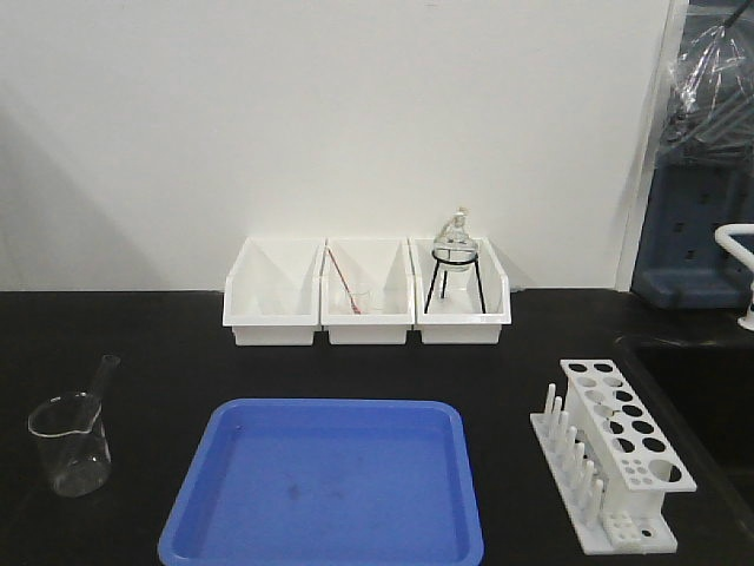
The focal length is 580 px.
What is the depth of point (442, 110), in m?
1.033
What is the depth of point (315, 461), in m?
0.739
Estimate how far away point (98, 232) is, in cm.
112.5
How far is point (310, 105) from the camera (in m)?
1.025
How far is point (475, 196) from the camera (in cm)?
109.3
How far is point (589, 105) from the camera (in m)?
1.036
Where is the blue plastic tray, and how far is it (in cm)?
(259, 469), 72.7 cm
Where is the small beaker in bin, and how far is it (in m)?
(354, 300), 1.074 m
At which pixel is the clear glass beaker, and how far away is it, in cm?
(75, 454), 71.0 cm
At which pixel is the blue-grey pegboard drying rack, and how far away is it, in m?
(702, 181), 1.059 m
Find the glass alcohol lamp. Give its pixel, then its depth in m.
(455, 250), 1.016 m
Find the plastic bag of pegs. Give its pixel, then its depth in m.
(710, 122), 0.961 m
